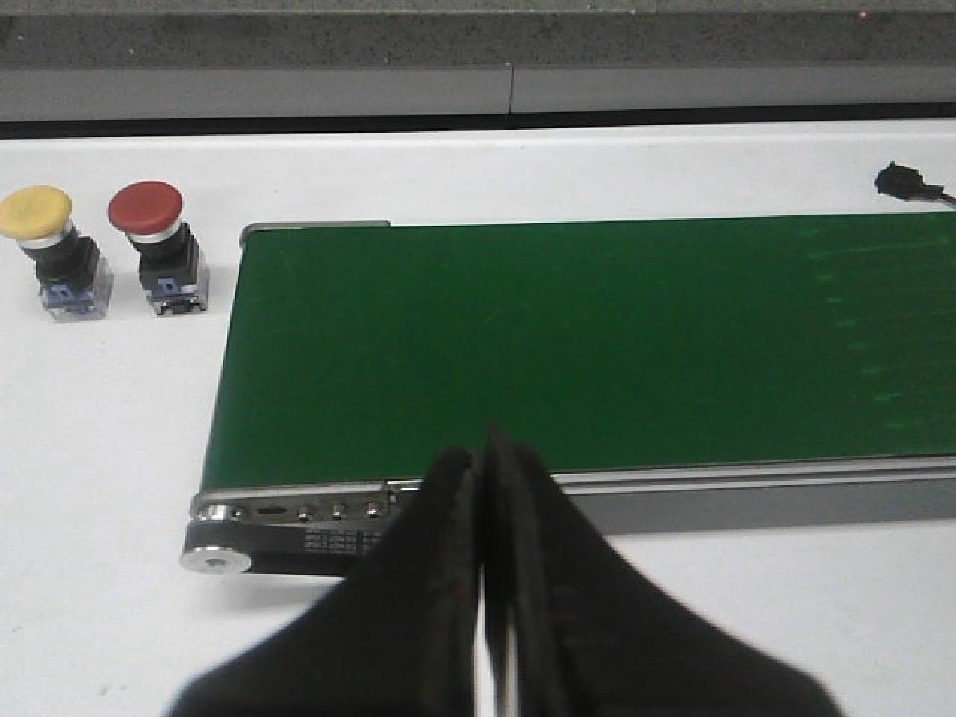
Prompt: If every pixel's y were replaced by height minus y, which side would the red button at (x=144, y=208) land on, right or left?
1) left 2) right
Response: 1

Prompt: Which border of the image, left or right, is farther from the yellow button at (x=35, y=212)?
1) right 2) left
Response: 1

